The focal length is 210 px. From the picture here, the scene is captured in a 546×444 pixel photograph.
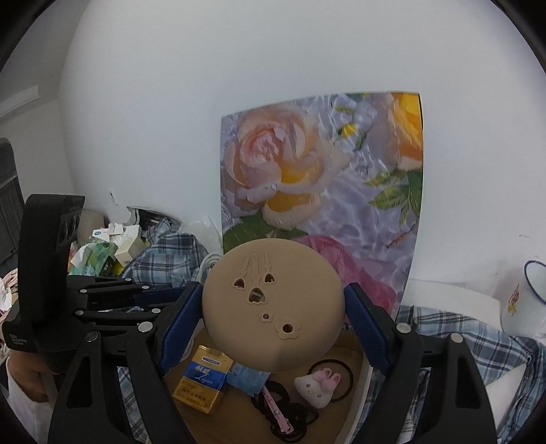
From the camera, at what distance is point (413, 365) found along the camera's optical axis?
0.158 feet

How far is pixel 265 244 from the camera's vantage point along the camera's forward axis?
0.126 metres

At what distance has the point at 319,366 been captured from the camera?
0.672 ft

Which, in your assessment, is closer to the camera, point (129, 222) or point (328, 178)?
point (328, 178)

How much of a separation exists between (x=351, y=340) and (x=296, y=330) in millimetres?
163

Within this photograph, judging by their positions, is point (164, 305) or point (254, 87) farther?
point (254, 87)

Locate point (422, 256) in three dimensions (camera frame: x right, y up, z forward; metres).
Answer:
(0.247, -0.047, 0.279)

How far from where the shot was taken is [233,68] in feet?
0.928

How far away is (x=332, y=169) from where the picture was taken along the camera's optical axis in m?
0.231

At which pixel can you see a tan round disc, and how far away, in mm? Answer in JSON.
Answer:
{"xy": [273, 303], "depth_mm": 102}

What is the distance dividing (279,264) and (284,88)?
0.905ft

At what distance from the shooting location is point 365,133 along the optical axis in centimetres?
19.9

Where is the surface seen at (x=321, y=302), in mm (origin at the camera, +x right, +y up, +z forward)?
(26, -39, 104)

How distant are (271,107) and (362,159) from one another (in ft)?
0.477

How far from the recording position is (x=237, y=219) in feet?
1.087

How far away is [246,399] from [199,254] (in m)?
0.286

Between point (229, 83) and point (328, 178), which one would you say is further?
point (229, 83)

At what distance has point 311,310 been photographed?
10.1cm
